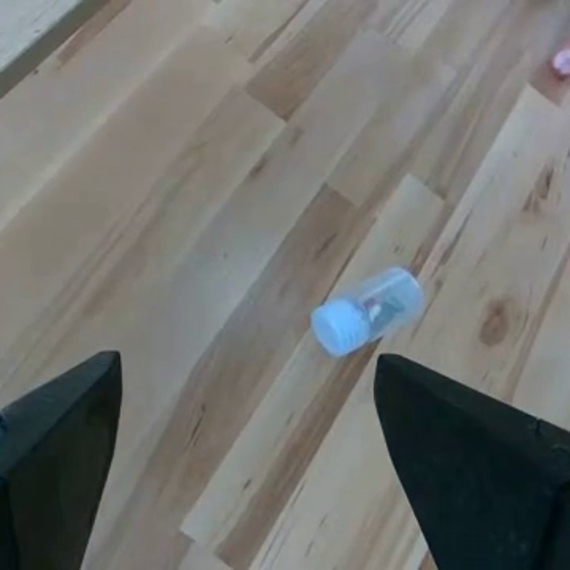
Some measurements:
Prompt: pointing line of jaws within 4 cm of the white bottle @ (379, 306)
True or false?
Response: False

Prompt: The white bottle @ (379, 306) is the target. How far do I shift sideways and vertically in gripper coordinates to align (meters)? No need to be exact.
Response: 0.09 m to the right and 0.06 m down

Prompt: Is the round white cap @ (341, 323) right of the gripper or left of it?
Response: Right

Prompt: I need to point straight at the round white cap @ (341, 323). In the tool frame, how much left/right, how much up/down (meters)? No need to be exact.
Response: 0.06 m to the right and 0.06 m down

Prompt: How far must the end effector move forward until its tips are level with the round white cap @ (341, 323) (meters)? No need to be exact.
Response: 0.17 m

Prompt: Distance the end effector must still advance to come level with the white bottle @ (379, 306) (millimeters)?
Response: 184 mm

